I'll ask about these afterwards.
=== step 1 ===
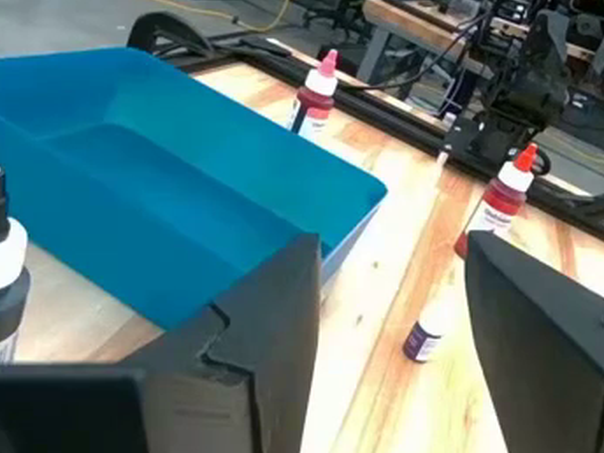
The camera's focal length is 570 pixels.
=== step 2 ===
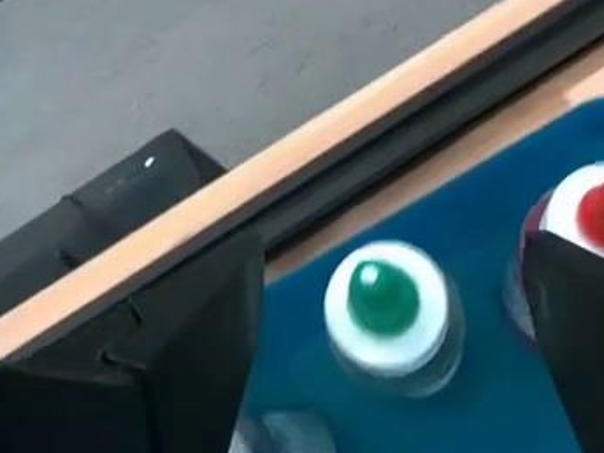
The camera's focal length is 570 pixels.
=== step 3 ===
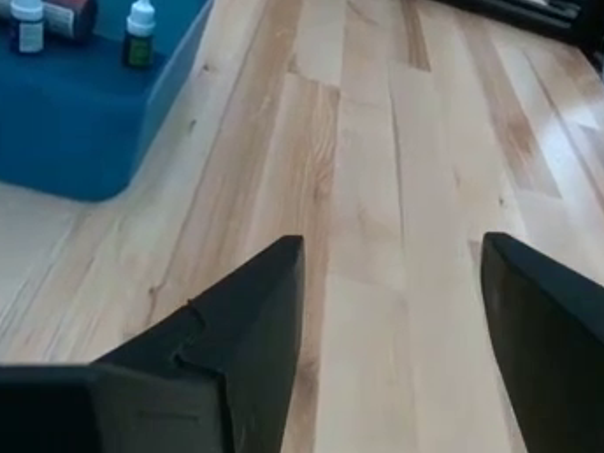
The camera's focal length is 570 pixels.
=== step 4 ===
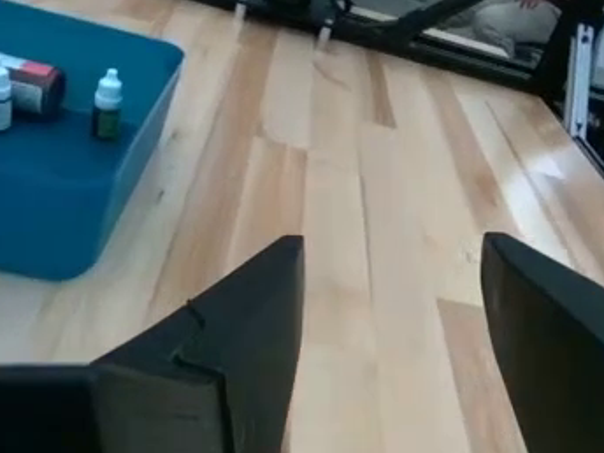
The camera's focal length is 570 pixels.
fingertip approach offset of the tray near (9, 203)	13.3 centimetres.
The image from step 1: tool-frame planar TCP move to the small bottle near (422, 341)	3.8 centimetres to the right, 17.9 centimetres down.
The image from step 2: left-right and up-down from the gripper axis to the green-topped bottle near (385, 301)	0.2 centimetres to the left, 0.8 centimetres down.
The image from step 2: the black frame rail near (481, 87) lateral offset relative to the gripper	4.3 centimetres to the right.
